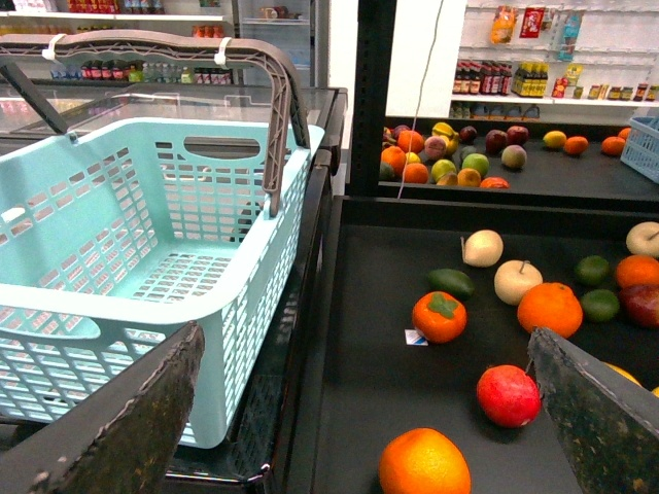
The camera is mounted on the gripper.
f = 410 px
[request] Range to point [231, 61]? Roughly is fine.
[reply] 12 inches
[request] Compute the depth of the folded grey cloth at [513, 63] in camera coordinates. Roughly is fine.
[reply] not in the image
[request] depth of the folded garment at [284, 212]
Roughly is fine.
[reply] not found
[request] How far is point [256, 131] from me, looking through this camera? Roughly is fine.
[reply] 21 inches
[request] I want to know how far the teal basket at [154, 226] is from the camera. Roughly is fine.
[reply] 23 inches
